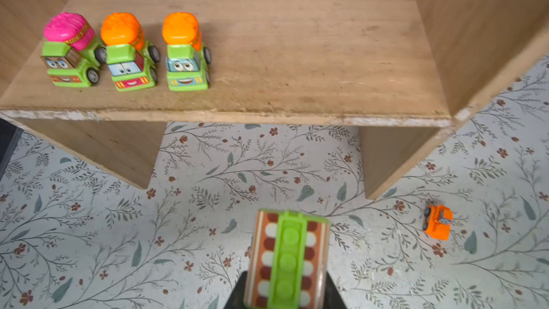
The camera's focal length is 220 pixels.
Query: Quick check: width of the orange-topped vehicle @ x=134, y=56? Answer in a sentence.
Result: Side to side, the width of the orange-topped vehicle @ x=134, y=56 is about 38 millimetres.
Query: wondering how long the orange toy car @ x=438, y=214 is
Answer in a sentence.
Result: The estimate for the length of the orange toy car @ x=438, y=214 is 46 millimetres.
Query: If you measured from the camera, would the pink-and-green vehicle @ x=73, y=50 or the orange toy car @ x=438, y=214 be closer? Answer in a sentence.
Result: The pink-and-green vehicle @ x=73, y=50 and the orange toy car @ x=438, y=214 differ in depth, and the closer of them is the pink-and-green vehicle.
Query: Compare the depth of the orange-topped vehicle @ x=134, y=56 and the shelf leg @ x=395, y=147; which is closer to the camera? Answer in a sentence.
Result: In the depth comparison of the orange-topped vehicle @ x=134, y=56 and the shelf leg @ x=395, y=147, the closer one is the orange-topped vehicle.
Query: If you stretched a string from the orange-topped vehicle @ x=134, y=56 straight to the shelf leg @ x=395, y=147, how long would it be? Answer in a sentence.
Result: The distance separating the orange-topped vehicle @ x=134, y=56 and the shelf leg @ x=395, y=147 is roughly 264 millimetres.
